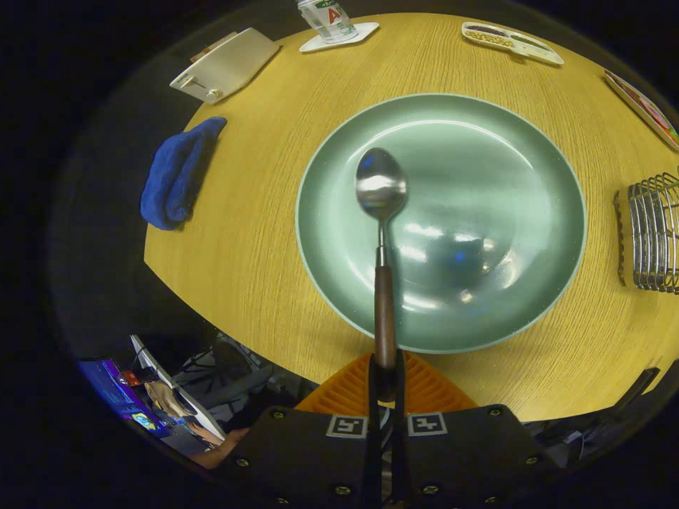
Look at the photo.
<question>What is the direct line distance between the spoon seen at (382, 233) and the green plate seen at (518, 283), in millimeters? Number only.</question>
<answer>106</answer>
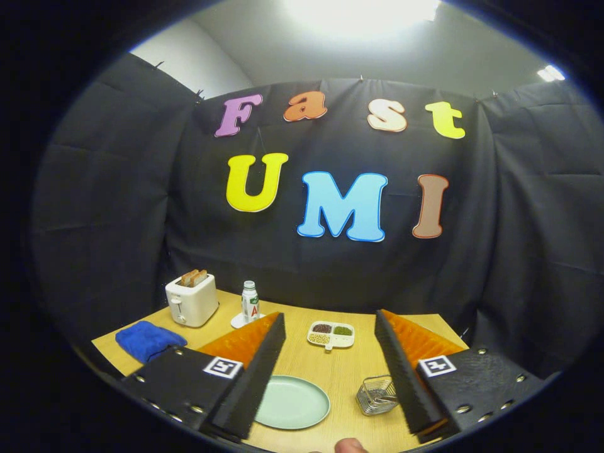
<question>What is the direct line distance between the spot at (337, 313) and the wooden worktop seen at (322, 368), in millimeters? Number only.</question>
<answer>384</answer>
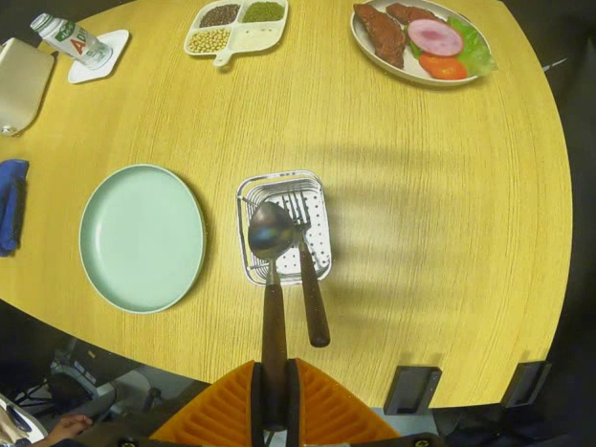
<question>What is the direct line distance between the white square coaster seen at (105, 53) and the counter seen at (414, 201), in millimeters? Number only.</question>
<answer>599</answer>
